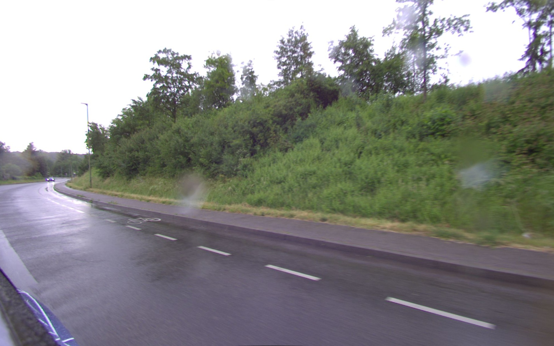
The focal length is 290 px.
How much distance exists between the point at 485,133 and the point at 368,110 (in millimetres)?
6360

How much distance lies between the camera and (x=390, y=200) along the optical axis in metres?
7.95

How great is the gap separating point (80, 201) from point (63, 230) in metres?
12.1

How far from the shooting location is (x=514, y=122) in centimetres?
894

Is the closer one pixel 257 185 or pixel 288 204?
pixel 288 204

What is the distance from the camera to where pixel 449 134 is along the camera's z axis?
1027 centimetres

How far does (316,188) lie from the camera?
34.2 feet

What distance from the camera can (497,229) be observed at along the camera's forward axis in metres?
6.22

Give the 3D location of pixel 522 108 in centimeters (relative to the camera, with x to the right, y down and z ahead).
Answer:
(783, -192, 901)

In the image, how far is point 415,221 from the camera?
731 cm

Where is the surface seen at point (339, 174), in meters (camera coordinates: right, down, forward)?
(2.38, 0.07, 10.31)

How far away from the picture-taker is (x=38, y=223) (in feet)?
31.5

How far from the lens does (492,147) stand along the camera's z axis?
27.8 ft

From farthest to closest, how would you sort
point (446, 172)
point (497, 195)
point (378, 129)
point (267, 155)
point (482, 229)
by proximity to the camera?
point (267, 155) → point (378, 129) → point (446, 172) → point (497, 195) → point (482, 229)

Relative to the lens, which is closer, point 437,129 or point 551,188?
point 551,188

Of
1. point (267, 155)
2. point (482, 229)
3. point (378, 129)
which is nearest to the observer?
point (482, 229)

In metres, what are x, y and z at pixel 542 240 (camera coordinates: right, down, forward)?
(5.10, 1.26, 5.46)

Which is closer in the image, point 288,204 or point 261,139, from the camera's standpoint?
point 288,204

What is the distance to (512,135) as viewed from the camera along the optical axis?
28.8ft

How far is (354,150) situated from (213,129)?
10.7m

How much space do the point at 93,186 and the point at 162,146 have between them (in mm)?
14007

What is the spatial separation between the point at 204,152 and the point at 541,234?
1394cm

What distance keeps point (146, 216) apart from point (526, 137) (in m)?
12.5
